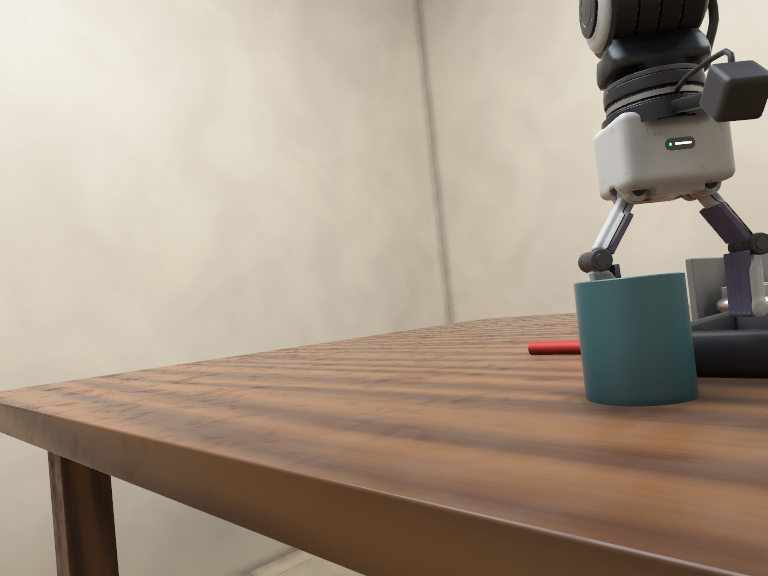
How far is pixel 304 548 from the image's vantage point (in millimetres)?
279

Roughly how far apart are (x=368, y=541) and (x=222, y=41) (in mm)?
2083

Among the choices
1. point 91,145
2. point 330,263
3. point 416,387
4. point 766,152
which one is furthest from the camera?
point 330,263

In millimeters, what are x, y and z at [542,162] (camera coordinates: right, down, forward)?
(662, -524, 2361)

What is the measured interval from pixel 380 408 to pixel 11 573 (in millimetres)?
1498

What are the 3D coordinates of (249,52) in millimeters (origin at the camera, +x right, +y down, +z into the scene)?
(-493, -863, 2071)

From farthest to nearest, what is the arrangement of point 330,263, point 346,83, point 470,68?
1. point 470,68
2. point 346,83
3. point 330,263

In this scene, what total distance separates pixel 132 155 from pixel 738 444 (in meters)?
1.812

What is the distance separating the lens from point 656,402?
0.348m

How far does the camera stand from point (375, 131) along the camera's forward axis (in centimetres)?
250.3

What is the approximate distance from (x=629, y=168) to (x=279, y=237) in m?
1.815

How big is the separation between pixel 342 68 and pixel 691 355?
2288 millimetres

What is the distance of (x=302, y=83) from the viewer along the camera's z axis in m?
2.234

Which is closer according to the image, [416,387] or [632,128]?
[632,128]

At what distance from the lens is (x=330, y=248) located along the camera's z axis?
2.258 meters

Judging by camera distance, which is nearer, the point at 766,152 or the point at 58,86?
the point at 58,86

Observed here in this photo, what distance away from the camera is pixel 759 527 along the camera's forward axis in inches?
6.73

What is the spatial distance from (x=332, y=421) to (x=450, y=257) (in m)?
2.365

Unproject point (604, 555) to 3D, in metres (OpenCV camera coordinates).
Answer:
(0.067, 0.081, 0.171)

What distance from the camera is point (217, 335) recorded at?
1.878 m

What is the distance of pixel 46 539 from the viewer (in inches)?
58.34

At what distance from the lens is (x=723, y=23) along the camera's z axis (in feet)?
6.153
